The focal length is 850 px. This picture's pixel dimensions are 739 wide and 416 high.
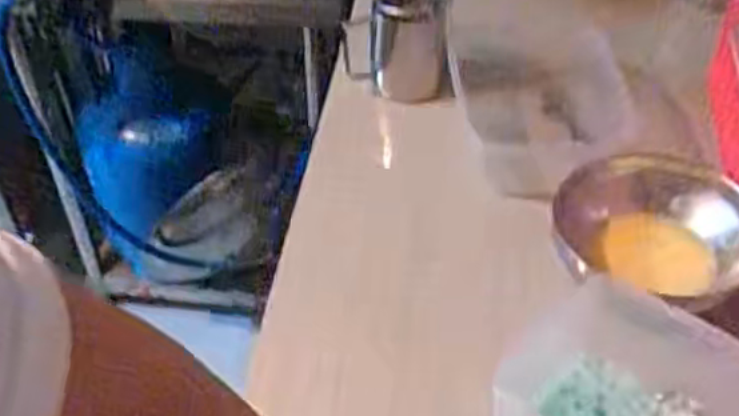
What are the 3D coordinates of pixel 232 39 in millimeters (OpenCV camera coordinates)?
(-208, -254, 1284)

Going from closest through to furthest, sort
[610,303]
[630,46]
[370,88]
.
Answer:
[610,303]
[370,88]
[630,46]

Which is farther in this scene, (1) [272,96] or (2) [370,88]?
(1) [272,96]

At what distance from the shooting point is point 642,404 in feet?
1.84

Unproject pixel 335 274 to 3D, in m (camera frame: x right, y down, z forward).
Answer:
(-0.042, 0.080, 1.026)

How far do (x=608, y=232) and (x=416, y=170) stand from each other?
0.25 m

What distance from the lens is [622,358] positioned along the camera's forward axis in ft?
1.84

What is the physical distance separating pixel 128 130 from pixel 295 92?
32.8 cm

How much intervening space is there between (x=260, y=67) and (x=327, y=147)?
441mm

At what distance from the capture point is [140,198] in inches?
61.00

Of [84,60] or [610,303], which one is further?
[84,60]

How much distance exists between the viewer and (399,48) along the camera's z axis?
2.850 ft

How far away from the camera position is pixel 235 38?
1281 millimetres

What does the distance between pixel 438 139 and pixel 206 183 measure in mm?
715

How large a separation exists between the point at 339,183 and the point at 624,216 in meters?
0.34

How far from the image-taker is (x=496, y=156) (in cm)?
73.4

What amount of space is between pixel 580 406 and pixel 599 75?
0.41 metres

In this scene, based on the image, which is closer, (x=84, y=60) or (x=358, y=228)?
(x=358, y=228)

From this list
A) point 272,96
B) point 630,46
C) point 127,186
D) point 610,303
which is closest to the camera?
point 610,303

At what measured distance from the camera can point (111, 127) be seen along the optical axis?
1.49 metres

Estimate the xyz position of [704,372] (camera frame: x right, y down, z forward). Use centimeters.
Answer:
(20.7, 10.2, 54.0)

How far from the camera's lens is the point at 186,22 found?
128.3 centimetres

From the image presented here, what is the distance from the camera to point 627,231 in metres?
0.69
